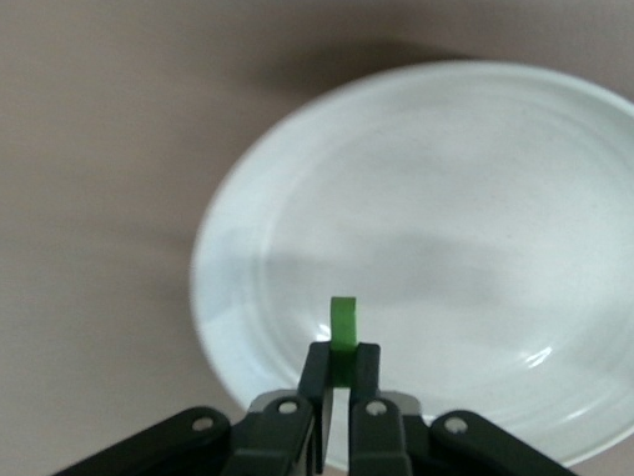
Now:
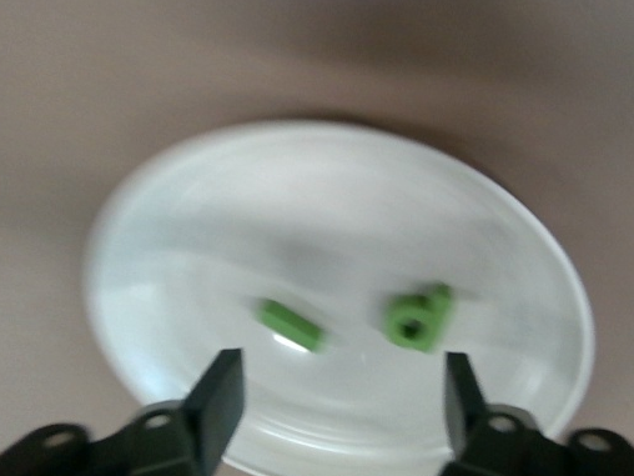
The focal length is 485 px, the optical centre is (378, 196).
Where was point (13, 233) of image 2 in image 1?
[77, 205]
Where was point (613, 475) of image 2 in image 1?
on the gripper
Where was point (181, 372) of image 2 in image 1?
[261, 359]
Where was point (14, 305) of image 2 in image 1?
[64, 292]
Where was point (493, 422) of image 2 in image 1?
on the gripper
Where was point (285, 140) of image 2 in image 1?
[428, 86]
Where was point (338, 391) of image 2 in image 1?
[429, 373]
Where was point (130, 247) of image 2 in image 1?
[235, 211]
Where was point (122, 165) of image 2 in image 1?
[222, 123]
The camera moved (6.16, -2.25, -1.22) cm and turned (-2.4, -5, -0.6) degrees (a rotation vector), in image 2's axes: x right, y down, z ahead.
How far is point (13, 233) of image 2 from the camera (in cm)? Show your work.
Same point in image 1: (77, 205)
Lens distortion: small
Corrected for the turn = (77, 205) rotated by (2.4, 5, 0.6) degrees = (133, 182)
Shift in x = 133 - 13 = 120 px
Pixels from centre = 133 - 378 = -245 px
Depth = (focal length * move right - pixels from centre * move ahead) / shift = (485 * 6.16 - (-245) * (-1.22)) / 120 = (2987.6 - 298.9) / 120 = 2688.7 / 120 = 22.4 cm
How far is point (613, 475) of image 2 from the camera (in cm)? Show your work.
Same point in image 1: it moves with the camera, so can't triangulate
Depth by eye ≈ 9.4 cm
